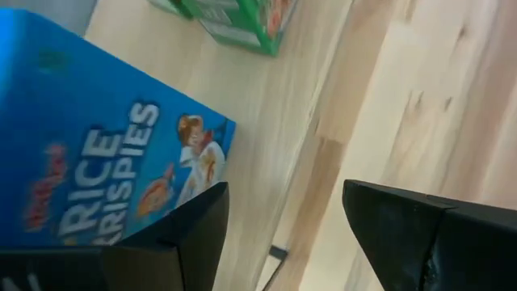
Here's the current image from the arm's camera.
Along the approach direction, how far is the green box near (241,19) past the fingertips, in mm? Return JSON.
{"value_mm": 45}
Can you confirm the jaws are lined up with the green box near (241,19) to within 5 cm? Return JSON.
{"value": false}
